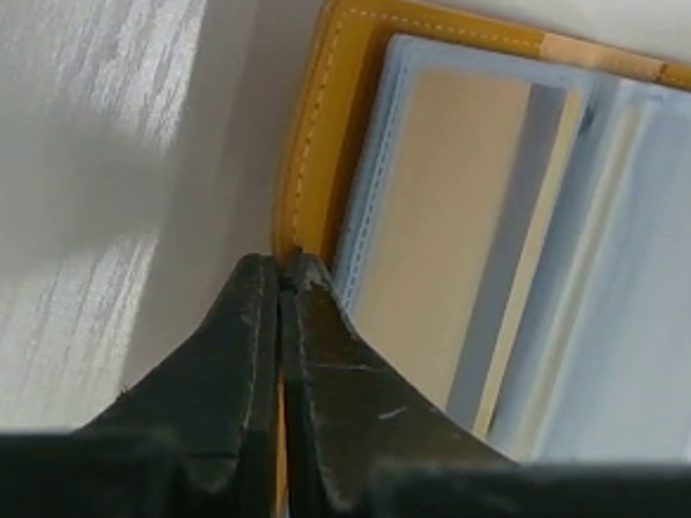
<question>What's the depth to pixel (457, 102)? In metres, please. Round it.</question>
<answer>0.16</answer>
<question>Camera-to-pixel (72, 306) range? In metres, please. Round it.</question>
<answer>0.16</answer>
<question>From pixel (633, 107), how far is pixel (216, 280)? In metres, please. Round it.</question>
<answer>0.09</answer>
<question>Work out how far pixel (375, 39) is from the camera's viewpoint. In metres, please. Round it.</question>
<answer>0.15</answer>
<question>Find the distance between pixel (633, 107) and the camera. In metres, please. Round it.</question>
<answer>0.19</answer>
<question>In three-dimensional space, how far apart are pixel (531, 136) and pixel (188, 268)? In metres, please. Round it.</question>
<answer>0.07</answer>
